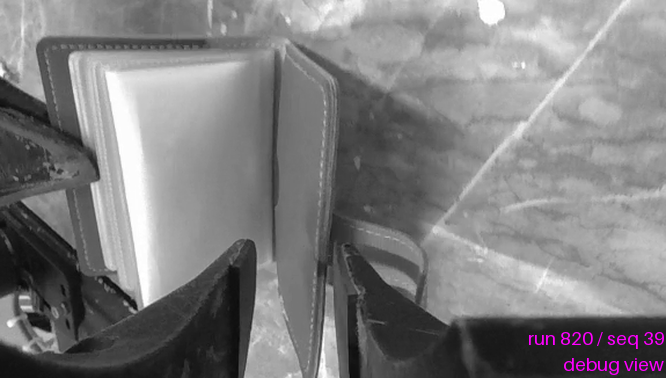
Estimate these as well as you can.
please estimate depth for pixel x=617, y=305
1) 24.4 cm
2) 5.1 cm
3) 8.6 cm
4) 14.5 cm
4)
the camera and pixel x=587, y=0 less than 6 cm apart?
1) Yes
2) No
2)
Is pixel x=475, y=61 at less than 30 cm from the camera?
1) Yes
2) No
1)
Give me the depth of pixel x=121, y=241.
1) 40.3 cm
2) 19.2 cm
2)
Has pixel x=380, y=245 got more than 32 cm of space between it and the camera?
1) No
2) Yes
1)
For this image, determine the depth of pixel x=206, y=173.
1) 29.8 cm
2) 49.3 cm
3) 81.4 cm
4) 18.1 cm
4)
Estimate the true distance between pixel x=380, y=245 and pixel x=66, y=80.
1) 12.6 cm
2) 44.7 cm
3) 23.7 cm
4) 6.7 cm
1)
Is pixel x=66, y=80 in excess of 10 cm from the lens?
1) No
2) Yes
2)
